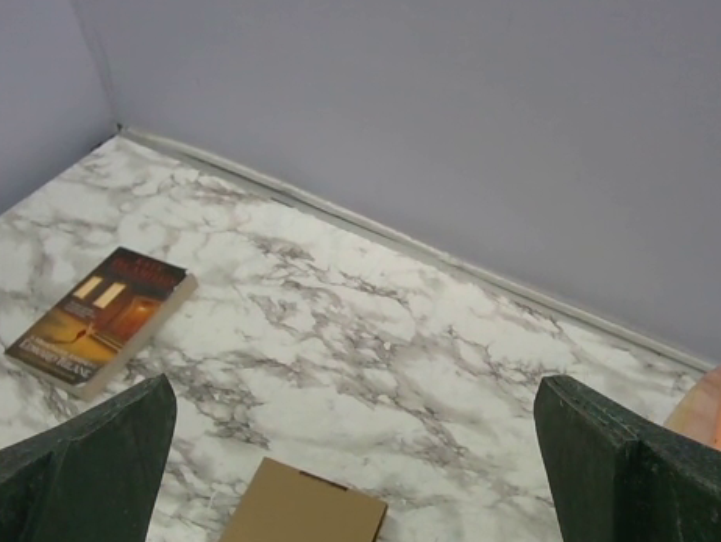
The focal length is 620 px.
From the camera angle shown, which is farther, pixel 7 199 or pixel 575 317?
pixel 7 199

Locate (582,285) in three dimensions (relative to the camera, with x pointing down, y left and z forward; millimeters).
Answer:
(18, -275, 751)

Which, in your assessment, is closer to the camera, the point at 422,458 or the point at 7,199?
the point at 422,458

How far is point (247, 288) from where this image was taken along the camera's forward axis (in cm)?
79.7

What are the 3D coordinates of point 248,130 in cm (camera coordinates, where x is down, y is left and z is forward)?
(-20.0, 16.0, 90.2)

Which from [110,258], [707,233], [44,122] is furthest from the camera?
[44,122]

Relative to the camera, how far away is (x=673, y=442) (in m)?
0.095

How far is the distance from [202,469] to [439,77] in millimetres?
487

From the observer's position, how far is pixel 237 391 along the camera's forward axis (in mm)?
691

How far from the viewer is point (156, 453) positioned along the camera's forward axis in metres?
0.135

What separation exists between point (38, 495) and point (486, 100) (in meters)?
0.643

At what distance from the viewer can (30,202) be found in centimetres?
91.5

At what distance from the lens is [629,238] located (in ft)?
2.212

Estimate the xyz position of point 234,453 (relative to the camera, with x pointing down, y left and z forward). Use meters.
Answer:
(0.192, 0.132, 0.639)

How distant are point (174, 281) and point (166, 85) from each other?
33.7 cm

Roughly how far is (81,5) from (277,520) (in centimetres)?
78.8

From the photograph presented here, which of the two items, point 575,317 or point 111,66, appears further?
point 111,66

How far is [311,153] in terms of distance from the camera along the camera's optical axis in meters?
0.864

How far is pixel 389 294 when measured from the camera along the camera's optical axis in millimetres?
787

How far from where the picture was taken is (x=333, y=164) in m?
0.853

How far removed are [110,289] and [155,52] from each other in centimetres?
36.0

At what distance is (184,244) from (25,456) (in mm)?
785

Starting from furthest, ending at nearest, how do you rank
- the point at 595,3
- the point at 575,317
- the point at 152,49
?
1. the point at 152,49
2. the point at 575,317
3. the point at 595,3
